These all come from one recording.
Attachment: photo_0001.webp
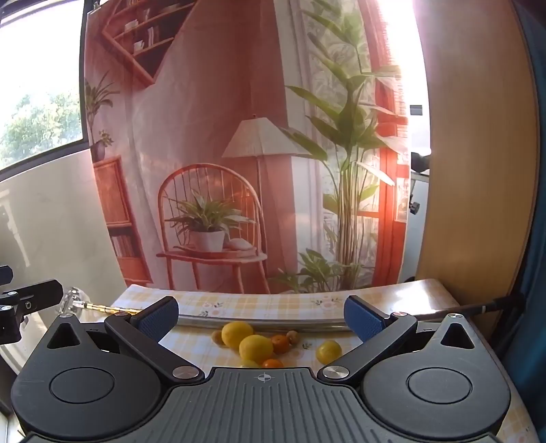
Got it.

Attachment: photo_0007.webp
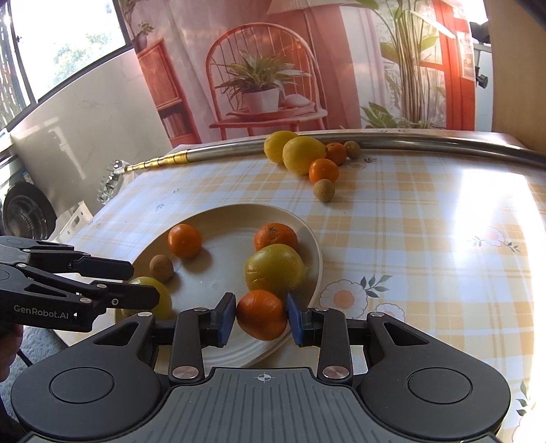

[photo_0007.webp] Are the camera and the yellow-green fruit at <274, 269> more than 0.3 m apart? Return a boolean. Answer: False
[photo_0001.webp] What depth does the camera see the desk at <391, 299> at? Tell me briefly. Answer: 0.555 m from the camera.
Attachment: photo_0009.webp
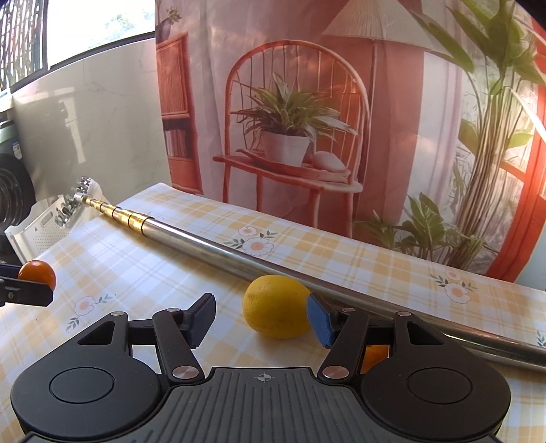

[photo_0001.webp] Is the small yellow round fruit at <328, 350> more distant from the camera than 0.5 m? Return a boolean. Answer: False
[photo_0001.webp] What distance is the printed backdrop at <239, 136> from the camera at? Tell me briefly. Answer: 0.766 m or so.
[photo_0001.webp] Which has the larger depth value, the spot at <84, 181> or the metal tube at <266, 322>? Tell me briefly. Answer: Looks like the spot at <84, 181>.
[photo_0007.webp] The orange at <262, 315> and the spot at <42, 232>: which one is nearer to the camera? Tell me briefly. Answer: Closer: the orange at <262, 315>
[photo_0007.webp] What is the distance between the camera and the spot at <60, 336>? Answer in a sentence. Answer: The camera is 0.237 m from the spot at <60, 336>.
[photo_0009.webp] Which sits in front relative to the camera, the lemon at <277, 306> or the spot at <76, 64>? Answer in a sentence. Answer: That's the lemon at <277, 306>.
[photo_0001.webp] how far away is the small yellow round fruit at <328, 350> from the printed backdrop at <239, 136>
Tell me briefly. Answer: Estimated: 0.660 m.
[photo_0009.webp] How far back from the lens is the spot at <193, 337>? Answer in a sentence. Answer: The camera is 0.095 m from the spot at <193, 337>.
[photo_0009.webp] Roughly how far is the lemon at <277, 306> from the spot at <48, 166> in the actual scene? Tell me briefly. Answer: Best guess: 1.463 m.
